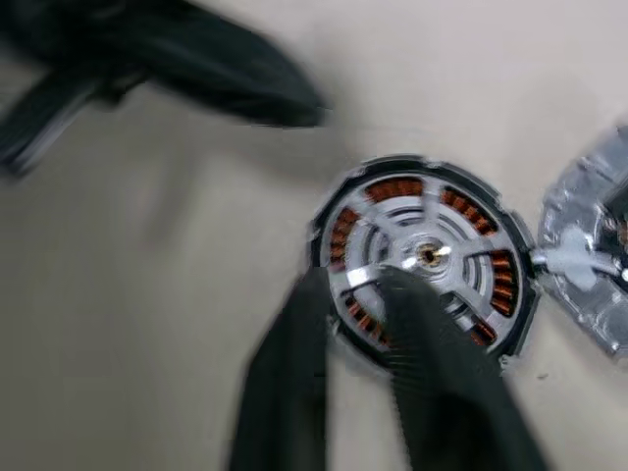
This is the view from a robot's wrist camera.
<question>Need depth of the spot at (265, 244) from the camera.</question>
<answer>16.8 cm</answer>
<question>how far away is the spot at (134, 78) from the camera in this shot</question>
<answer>14.4 cm</answer>
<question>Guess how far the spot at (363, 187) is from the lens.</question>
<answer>15.1 cm</answer>
